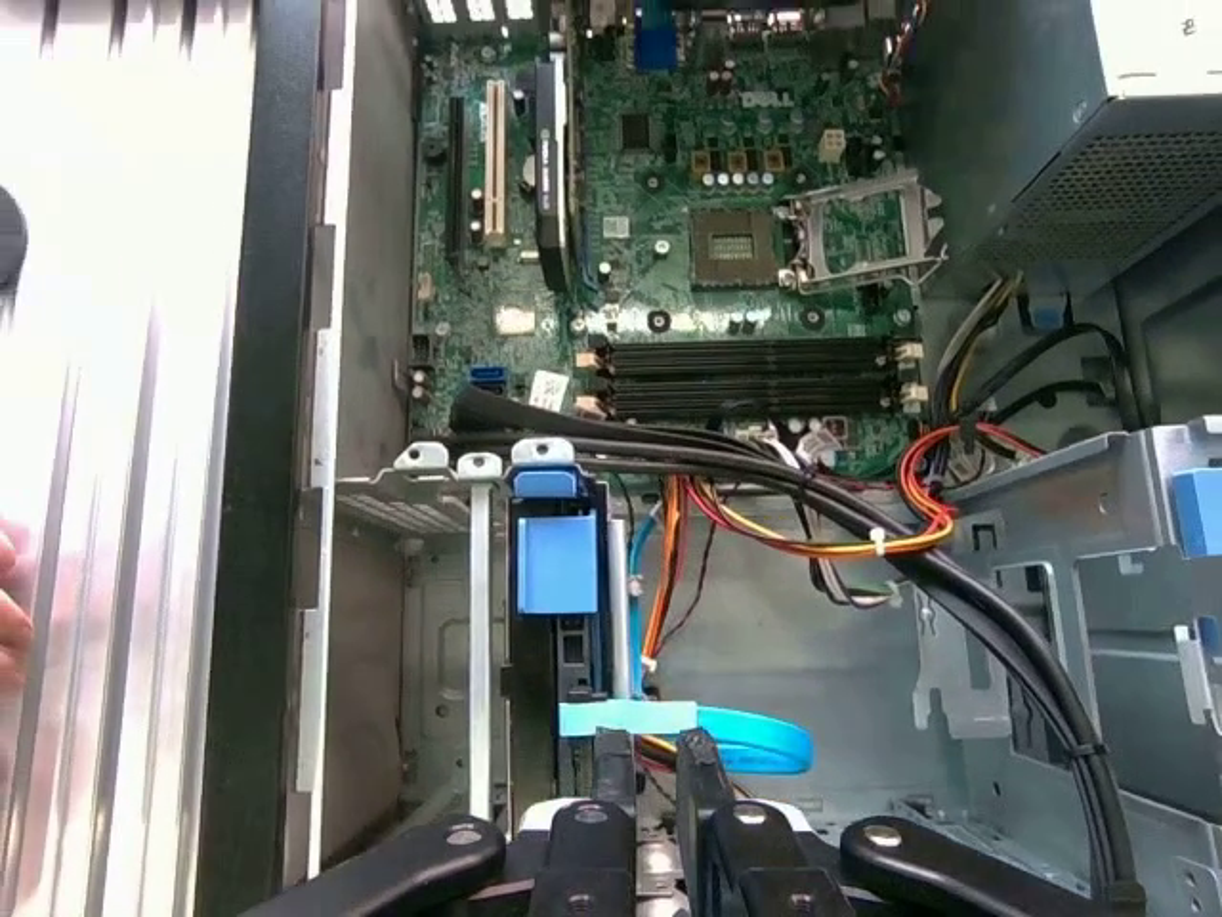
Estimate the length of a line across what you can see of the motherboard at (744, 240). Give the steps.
Actual size ≈ 25.1 cm
Edge pixels: (418, 212), (937, 258)
Apparent size = √((937 - 418)² + (258 - 212)²) = 521 px
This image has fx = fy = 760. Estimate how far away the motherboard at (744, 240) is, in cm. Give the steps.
Distance = focal length · actual size / apparent size = 760 · 25.1 / 521 = 36.6 cm
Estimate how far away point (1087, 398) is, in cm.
36.8
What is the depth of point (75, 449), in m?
0.38
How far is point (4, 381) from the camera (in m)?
0.39
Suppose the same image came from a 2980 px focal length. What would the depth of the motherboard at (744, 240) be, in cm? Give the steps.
Distance = focal length · actual size / apparent size = 2980 · 25.1 / 521 = 143.6 cm
